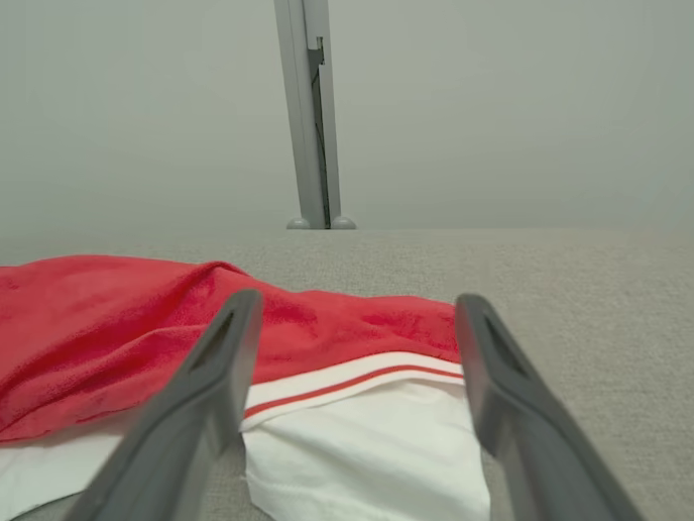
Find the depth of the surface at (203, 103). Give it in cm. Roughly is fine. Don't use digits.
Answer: seventy-one centimetres
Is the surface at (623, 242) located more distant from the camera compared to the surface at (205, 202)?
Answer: no
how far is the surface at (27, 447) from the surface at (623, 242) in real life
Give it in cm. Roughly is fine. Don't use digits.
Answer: forty-five centimetres
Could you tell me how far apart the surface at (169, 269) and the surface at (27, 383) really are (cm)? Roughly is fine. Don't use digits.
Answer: ten centimetres
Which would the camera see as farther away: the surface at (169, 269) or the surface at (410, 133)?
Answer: the surface at (410, 133)
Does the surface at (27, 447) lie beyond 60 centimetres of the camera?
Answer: no
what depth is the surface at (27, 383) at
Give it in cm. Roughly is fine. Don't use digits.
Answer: twenty-five centimetres
